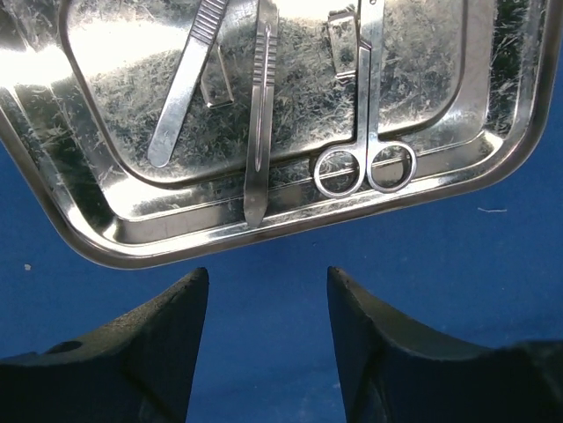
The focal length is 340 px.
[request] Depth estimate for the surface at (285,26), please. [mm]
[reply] Close to 144 millimeters.
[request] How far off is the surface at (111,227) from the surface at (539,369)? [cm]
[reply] Straight line: 18.3 centimeters.
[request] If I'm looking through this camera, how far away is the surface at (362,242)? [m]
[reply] Maybe 0.197 meters.
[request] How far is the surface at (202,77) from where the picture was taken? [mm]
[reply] 149 millimeters.
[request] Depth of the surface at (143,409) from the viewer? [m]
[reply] I'd say 0.077 meters.
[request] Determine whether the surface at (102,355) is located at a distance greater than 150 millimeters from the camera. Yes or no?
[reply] No.
